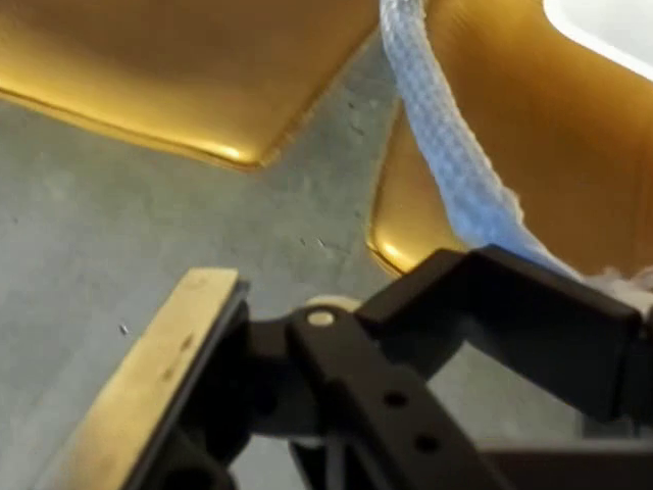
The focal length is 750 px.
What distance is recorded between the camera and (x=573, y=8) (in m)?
0.421

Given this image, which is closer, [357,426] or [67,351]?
[357,426]

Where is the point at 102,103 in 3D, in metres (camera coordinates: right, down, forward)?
(-0.121, -0.077, 0.403)

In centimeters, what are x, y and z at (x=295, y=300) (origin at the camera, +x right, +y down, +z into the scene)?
(-2.2, 3.9, 52.9)

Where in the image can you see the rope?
[413, 37]

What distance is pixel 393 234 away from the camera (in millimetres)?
432

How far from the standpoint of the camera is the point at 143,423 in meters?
0.097

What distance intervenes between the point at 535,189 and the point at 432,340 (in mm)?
366

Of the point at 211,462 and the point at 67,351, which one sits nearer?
the point at 211,462

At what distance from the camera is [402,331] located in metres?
0.130

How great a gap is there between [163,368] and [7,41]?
1.211 feet

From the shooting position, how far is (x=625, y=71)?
56.0 cm

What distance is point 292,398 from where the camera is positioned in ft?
0.397

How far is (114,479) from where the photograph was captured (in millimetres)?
87

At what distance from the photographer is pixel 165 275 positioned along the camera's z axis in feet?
1.699

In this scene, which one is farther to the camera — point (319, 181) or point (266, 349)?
point (319, 181)

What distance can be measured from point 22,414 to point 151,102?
19.7 cm

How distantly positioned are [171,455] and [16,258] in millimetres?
441
